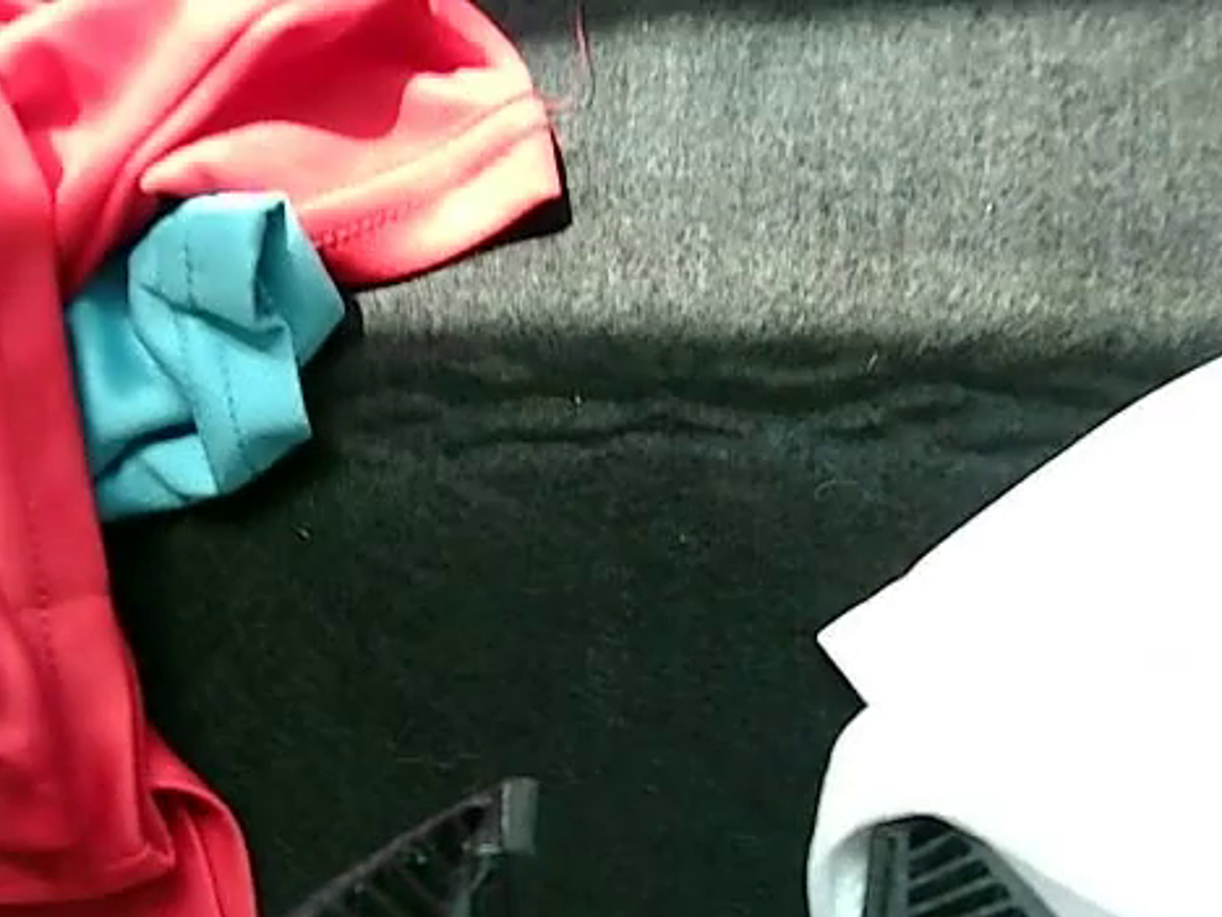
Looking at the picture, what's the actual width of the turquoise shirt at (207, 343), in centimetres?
4.6 centimetres
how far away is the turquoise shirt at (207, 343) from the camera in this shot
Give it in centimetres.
20.6 centimetres
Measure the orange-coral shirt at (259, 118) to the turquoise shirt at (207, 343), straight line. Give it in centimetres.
4.0 centimetres
